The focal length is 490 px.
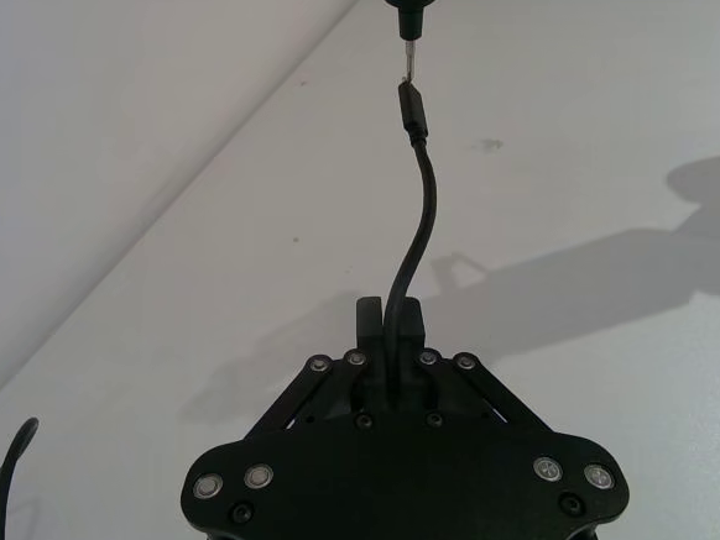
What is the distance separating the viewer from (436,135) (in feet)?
1.324

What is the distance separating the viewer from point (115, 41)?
35.7cm

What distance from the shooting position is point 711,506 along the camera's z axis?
21.2cm

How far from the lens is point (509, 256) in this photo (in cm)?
31.6

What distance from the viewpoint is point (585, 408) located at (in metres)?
0.250

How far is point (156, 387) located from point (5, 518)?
10.0cm

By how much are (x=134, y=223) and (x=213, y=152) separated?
10.4cm

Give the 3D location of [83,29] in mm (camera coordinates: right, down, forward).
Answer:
(-189, -165, 334)

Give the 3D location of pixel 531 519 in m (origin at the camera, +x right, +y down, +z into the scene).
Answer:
(0.033, 0.048, 0.092)

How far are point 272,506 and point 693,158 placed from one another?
0.355 meters

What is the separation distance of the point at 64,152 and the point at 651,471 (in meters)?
0.417

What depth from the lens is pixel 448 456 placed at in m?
0.105

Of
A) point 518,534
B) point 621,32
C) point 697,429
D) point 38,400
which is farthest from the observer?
point 621,32

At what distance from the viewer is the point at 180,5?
391mm

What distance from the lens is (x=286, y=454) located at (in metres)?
0.108

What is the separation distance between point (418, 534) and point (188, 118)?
0.426m

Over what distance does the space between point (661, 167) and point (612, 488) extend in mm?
298

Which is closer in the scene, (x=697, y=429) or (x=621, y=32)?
(x=697, y=429)

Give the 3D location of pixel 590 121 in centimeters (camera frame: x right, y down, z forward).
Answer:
(17.8, -11.4, 36.7)

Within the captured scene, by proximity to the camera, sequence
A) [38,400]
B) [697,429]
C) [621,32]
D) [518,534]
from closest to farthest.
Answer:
[518,534], [697,429], [38,400], [621,32]

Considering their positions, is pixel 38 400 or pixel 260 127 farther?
pixel 260 127

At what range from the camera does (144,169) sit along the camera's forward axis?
41.6 cm
